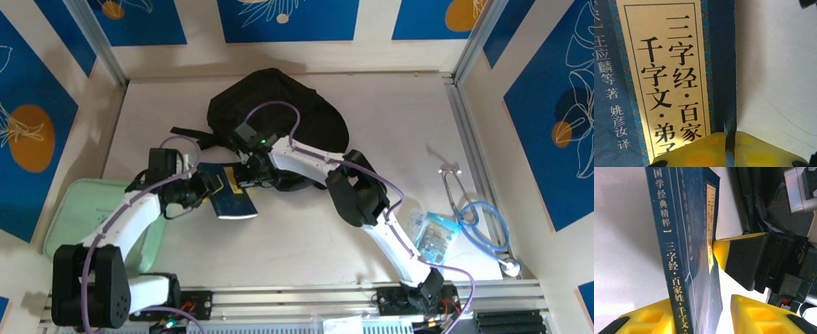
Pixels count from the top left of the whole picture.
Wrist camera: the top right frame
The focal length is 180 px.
Could you work out how far sideways the hand needs to shift to line up with the cover seen at (649, 56)? Answer: 3.1 cm left.
For the hand to aim right at the cover seen at (649, 56), up or down according to its camera? Answer: Up.
